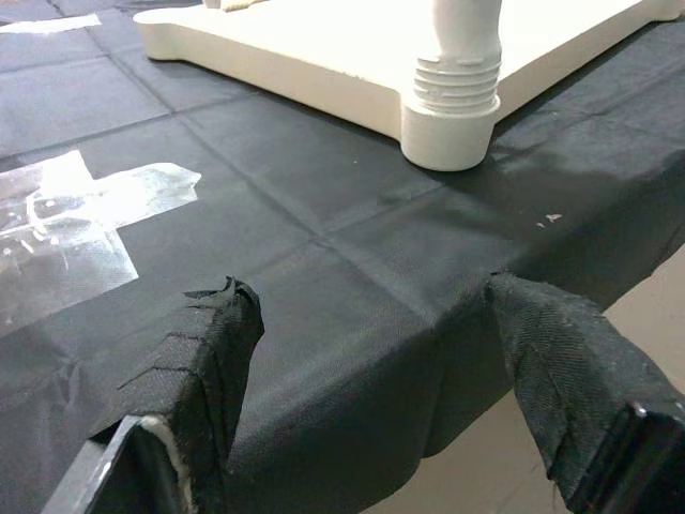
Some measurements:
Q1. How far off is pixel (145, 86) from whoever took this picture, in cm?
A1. Roughly 38.0 centimetres from the viewpoint.

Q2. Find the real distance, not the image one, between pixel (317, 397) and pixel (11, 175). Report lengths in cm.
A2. They're about 24.9 centimetres apart.

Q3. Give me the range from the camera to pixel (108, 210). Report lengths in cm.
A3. Estimated at 23.1 centimetres.

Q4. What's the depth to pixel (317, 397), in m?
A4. Pixel (317, 397) sits about 0.147 metres away.

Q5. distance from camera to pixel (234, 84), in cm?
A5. Depth: 37.7 centimetres.

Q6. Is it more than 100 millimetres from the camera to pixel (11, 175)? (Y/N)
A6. Y

